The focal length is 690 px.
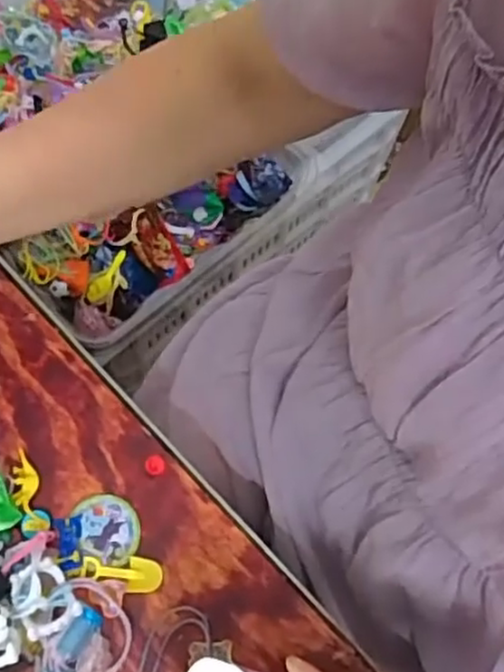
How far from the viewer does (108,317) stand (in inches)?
28.37

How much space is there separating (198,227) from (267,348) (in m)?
0.28

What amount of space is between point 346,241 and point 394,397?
0.758 feet

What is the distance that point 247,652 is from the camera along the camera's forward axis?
0.40 meters

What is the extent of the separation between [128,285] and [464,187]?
1.683 ft

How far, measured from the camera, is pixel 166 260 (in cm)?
71.0

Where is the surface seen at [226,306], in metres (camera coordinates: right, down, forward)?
(-0.024, -0.025, 0.583)

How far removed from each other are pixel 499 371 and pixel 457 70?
105 mm

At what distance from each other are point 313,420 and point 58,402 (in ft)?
0.55

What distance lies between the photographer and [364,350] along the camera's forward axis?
0.32 metres

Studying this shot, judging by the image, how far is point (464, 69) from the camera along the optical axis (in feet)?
0.75

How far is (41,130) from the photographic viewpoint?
0.35m

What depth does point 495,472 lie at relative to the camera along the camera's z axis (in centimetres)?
27.8

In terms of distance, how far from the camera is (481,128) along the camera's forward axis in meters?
0.24

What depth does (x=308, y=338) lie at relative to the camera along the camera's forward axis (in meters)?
0.47

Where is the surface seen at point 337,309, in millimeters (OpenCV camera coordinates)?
(54, -17, 455)

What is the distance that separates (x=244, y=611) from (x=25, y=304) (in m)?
0.25

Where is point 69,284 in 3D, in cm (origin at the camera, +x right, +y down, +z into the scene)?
(-19.3, -5.3, 70.6)
